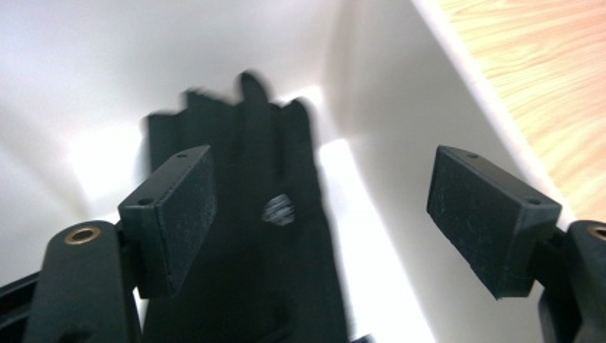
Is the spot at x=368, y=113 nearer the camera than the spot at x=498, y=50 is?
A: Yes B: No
A
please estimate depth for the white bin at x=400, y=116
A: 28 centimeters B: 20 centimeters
B
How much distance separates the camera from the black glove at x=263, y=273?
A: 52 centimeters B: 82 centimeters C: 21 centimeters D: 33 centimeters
C
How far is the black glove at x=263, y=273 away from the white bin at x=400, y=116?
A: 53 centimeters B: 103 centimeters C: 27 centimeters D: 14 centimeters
D
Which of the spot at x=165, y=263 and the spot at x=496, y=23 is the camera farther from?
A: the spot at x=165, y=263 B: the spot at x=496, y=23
B
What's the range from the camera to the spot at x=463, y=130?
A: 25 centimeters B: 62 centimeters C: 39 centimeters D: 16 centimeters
D
